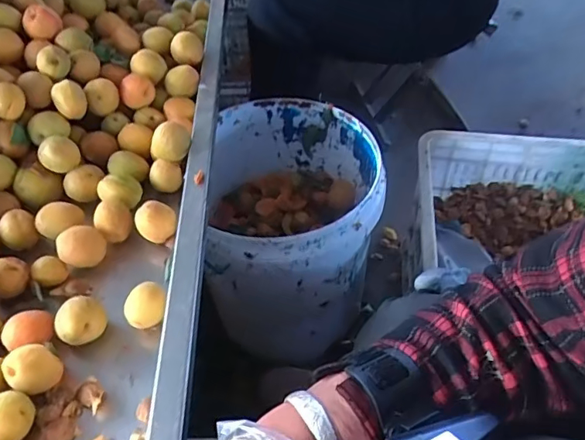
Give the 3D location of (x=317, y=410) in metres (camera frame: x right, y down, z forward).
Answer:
(0.014, 0.105, 0.279)

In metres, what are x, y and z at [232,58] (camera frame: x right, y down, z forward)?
(-0.189, -0.507, 1.590)

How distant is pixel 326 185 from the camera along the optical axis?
2.921ft

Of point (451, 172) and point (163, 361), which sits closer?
point (163, 361)

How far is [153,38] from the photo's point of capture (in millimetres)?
813

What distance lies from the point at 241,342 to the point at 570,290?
681 millimetres

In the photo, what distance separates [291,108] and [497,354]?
66.6cm

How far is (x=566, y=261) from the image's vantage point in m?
0.30

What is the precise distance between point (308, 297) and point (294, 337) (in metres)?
0.12

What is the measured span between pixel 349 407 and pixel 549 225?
2.461 feet

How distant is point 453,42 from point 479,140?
28.2cm

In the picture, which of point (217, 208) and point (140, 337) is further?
point (217, 208)

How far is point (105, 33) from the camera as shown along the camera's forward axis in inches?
32.11

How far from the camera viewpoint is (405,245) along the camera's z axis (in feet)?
3.57

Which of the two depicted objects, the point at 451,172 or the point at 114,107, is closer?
the point at 114,107

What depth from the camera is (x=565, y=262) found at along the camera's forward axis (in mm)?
296

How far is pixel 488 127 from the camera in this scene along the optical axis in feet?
4.20

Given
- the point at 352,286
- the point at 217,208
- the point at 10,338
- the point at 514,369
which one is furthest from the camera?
the point at 217,208

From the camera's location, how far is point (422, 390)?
0.957 ft

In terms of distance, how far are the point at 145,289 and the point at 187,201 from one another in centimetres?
11.4

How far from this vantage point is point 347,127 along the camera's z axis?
838 mm

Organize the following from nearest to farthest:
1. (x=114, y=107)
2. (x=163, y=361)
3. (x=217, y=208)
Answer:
(x=163, y=361) → (x=114, y=107) → (x=217, y=208)

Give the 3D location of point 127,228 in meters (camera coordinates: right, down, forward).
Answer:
(-0.191, 0.009, 0.584)
